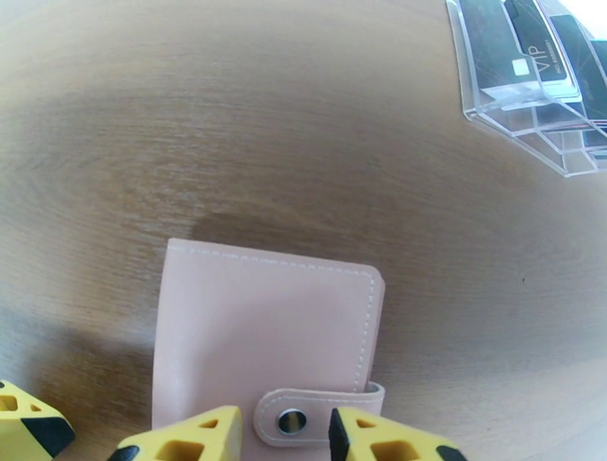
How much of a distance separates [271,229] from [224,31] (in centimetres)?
9.9

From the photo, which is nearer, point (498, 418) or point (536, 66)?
point (536, 66)

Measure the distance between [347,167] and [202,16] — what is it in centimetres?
10.8

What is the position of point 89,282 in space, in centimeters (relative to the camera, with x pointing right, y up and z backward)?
(-8.5, -1.2, -10.8)

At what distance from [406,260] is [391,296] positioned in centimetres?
1.6

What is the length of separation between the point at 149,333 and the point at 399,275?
101mm

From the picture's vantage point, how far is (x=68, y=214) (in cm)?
10.8

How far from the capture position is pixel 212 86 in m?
0.119

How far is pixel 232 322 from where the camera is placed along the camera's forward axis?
10.0cm

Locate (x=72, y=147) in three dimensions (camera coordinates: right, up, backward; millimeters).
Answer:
(-102, 47, -109)

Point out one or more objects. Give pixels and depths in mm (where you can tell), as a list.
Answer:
- card holder (265,326): 101 mm
- clear stand (531,114)

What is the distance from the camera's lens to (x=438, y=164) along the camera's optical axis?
0.425 ft

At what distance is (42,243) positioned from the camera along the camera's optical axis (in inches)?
4.16

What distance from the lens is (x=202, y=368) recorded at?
0.097 m

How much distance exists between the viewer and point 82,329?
0.350ft

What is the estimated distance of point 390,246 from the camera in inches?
4.90
